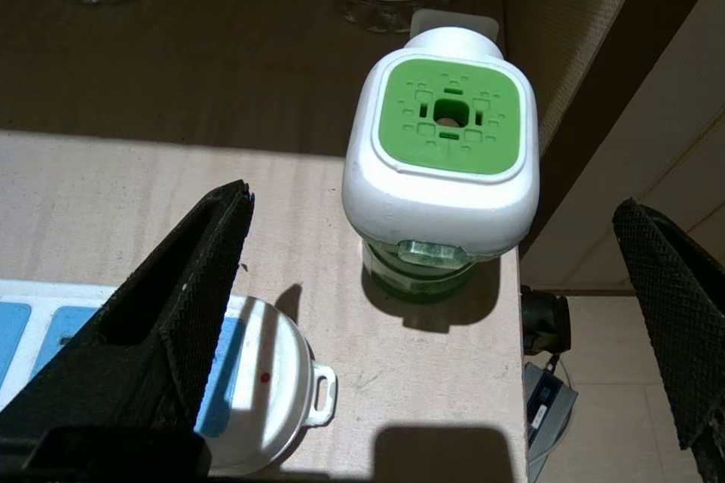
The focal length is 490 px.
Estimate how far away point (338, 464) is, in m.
0.166
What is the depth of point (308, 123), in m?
0.236
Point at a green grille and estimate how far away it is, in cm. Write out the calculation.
Location: (457, 93)
Edges: (382, 107), (521, 126)
Size in pixels = sqrt((521 - 382)^2 + (126 - 107)^2) = 140 px
Real size: about 3.7 cm
Distance = focal length * real size / size in pixels = 490 * 3.7 / 140 = 12.9 cm
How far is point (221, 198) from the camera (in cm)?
10.2
